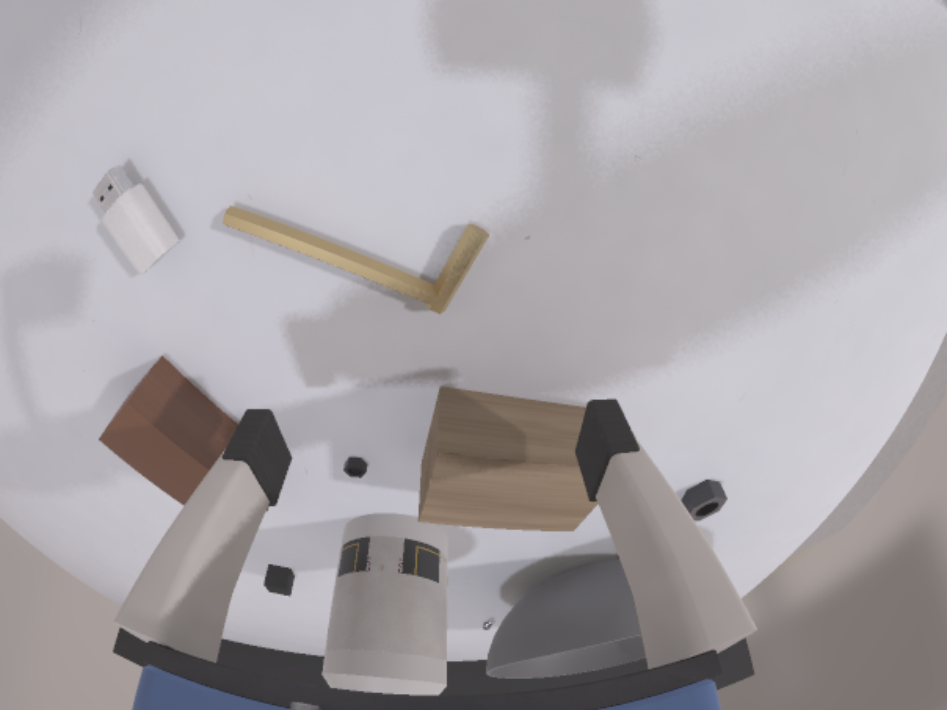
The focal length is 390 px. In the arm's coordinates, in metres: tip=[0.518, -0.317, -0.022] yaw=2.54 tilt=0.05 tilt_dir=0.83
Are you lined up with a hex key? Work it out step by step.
Hex key: at (366, 264)
Where the gripper would land: (431, 362)
Gap right in the picture ~ -0.017 m
Gap up in the picture ~ 0.042 m
Picture right, in the arm's axes = (cos(yaw), sin(yaw)) = (cos(2.54), sin(2.54)) = (-0.824, 0.566)
Picture up, in the arm's axes = (-sin(yaw), cos(yaw)) = (-0.566, -0.824)
Move = gap right * picture right + gap up * picture up = -0.017 * (-0.824, 0.566) + 0.042 * (-0.566, -0.824) = (-0.010, -0.044) m
Goal = tip + move = (0.518, -0.317) + (-0.010, -0.044) = (0.508, -0.361) m
Length of the move = sqrt((-0.010)**2 + (-0.044)**2) = 0.045 m
Lined up (within 0.02 m)? 0.045 >= 0.02, so no
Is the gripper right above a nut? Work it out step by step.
Nut: at (355, 467)
Where the gripper would land: (431, 362)
Gap right in the picture ~ -0.042 m
Gap up in the picture ~ -0.061 m
Picture right, in the arm's axes = (cos(yaw), sin(yaw)) = (cos(2.54), sin(2.54)) = (-0.824, 0.566)
Picture up, in the arm's axes = (-sin(yaw), cos(yaw)) = (-0.566, -0.824)
Move = gap right * picture right + gap up * picture up = -0.042 * (-0.824, 0.566) + (-0.061) * (-0.566, -0.824) = (0.069, 0.026) m
Goal = tip + move = (0.518, -0.317) + (0.069, 0.026) = (0.587, -0.291) m
Length of the move = sqrt(0.069**2 + 0.026**2) = 0.074 m
Lined up (within 0.02 m)? 0.074 >= 0.02, so no
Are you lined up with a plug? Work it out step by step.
Plug: at (134, 220)
Where the gripper would land: (431, 362)
Gap right in the picture ~ -0.089 m
Gap up in the picture ~ 0.071 m
Picture right, in the arm's axes = (cos(yaw), sin(yaw)) = (cos(2.54), sin(2.54)) = (-0.824, 0.566)
Picture up, in the arm's axes = (-sin(yaw), cos(yaw)) = (-0.566, -0.824)
Move = gap right * picture right + gap up * picture up = -0.089 * (-0.824, 0.566) + 0.071 * (-0.566, -0.824) = (0.033, -0.109) m
Goal = tip + move = (0.518, -0.317) + (0.033, -0.109) = (0.551, -0.426) m
Length of the move = sqrt(0.033**2 + (-0.109)**2) = 0.114 m
Lined up (within 0.02 m)? 0.114 >= 0.02, so no
